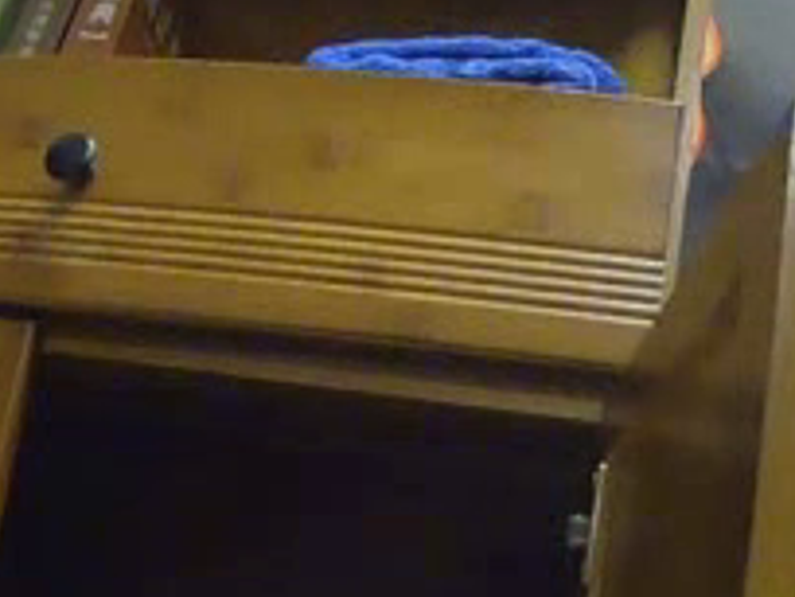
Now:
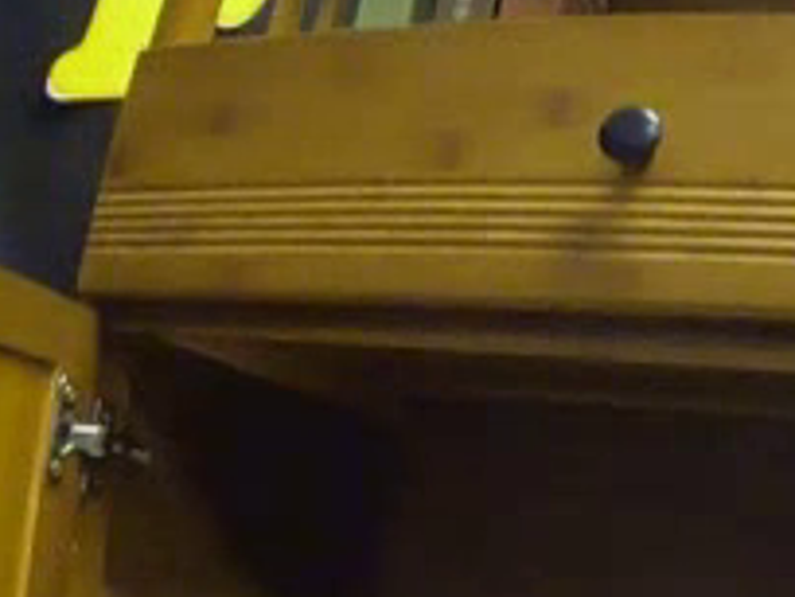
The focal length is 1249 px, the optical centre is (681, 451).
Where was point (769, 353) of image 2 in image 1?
[155, 351]
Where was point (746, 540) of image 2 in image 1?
[210, 550]
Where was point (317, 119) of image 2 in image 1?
out of view
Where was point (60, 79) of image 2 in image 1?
out of view
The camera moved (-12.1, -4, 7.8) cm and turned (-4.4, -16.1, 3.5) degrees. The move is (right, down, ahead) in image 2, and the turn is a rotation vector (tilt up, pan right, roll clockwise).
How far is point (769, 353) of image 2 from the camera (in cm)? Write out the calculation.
Same point in image 1: (155, 351)
Lens distortion: too large to triangulate
Depth by eye ≈ 49.2 cm
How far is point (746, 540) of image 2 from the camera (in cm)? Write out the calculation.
Same point in image 1: (210, 550)
Lens distortion: too large to triangulate
Depth by eye ≈ 78.8 cm
